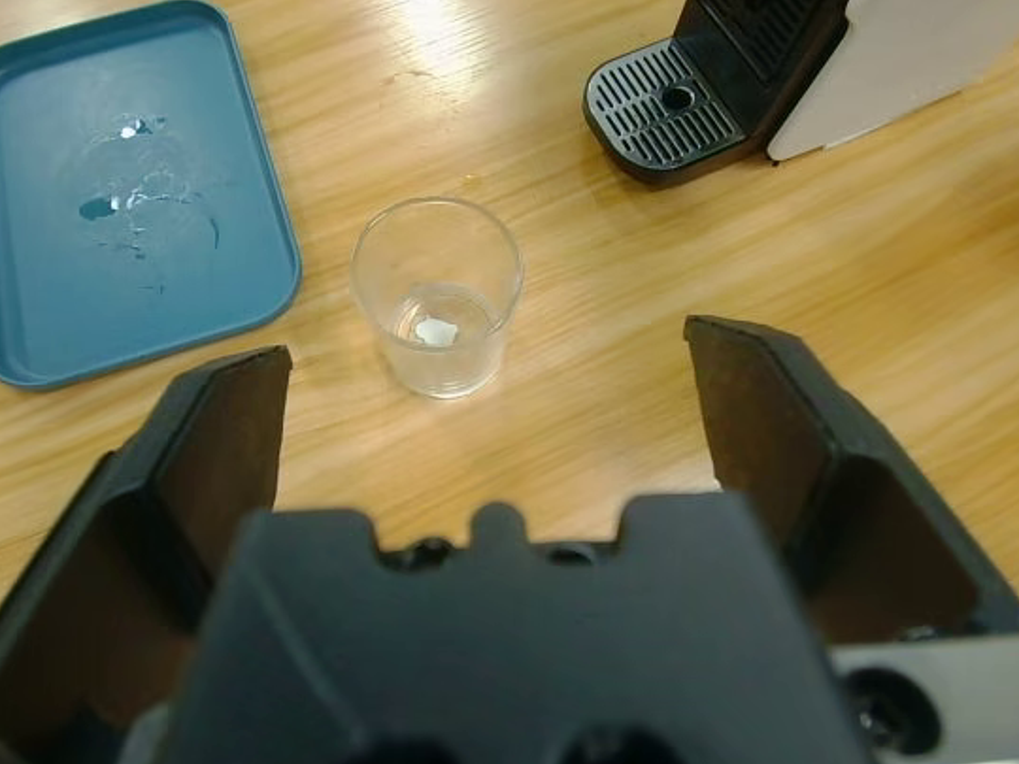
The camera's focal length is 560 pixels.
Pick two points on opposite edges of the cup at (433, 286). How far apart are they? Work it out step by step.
Physical size ≈ 9.1 cm
Opposite edges: (405, 384), (459, 201)
Size in the image = √((459 - 405)² + (384 - 201)²) = 191 px
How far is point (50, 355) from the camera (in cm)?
29.9
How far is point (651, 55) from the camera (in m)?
0.338
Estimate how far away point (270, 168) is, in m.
0.326
